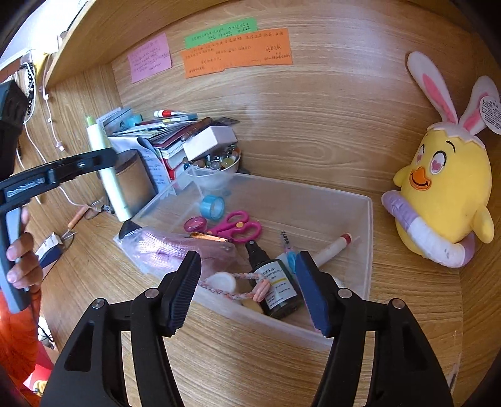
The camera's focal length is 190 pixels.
What are the coordinates, in cm, of the dark bottle in a camera-centered frame with axes x right, y down, z forward?
=> [3.1, 8.0, 15.1]
Please state where the tape roll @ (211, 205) is relative to the camera as three numbers (x, y, z) in cm, using axes x right, y down, z forward.
=> [-5.0, -0.3, 27.5]
